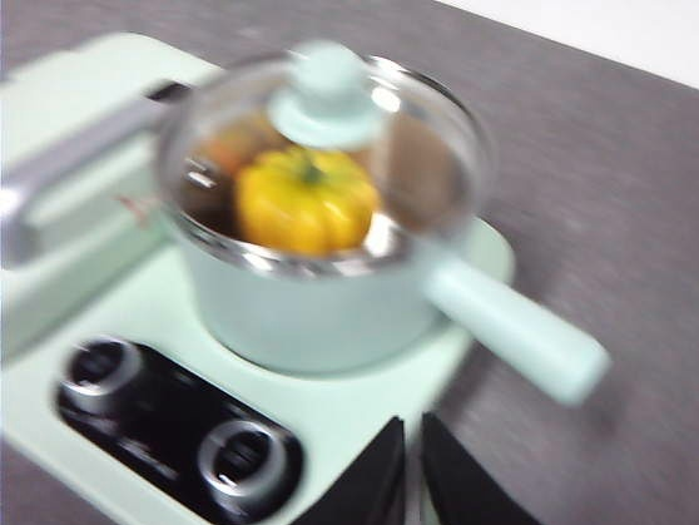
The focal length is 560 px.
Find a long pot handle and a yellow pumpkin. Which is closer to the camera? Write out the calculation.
Long pot handle: pixel (558, 356), depth: about 23.4 cm
Yellow pumpkin: pixel (305, 201), depth: about 30.0 cm
Compare the depths: 23.4 < 30.0
Closer to the camera: long pot handle
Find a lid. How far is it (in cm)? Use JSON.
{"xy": [316, 112], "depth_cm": 24.1}
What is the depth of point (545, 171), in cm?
50.6
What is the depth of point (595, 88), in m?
0.602
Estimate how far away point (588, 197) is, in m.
0.488
